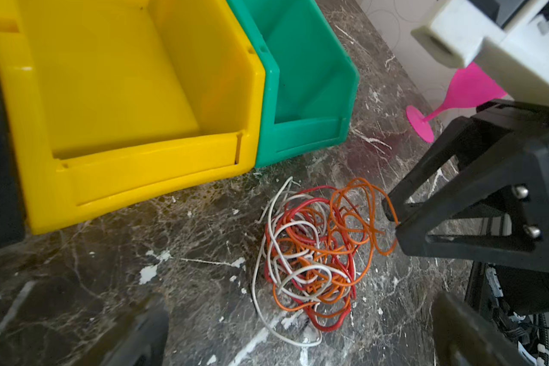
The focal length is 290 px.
| alignment offset from the tool axis to the yellow plastic bin at 132,74 | Left: 12.3 cm; up: 3.5 cm. |
| lateral correction for the green bin at 310,92 | Right. |
